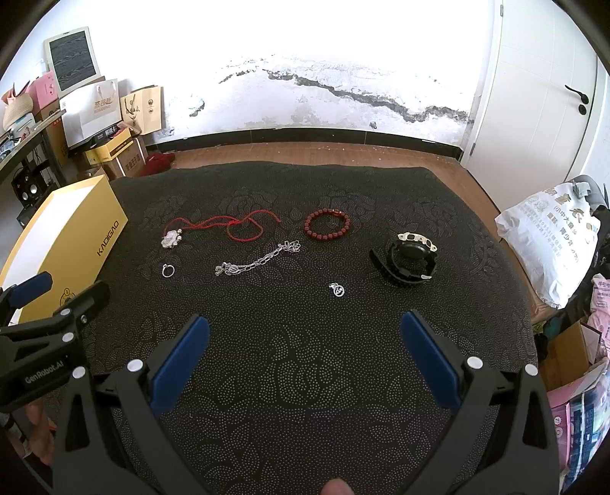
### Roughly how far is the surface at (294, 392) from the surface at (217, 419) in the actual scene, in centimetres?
Best guess: 8.2 centimetres.

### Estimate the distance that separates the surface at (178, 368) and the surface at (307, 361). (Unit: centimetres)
I get 16.3 centimetres.

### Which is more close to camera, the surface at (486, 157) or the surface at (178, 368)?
The surface at (178, 368) is nearer the lens.

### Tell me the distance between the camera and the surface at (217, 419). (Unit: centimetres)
The surface at (217, 419) sits about 16.9 centimetres away.

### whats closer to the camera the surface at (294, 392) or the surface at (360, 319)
That would be the surface at (294, 392).

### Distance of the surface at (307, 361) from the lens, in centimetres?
Around 21.4 centimetres.

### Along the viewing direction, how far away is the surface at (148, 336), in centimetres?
It's 21.8 centimetres away.

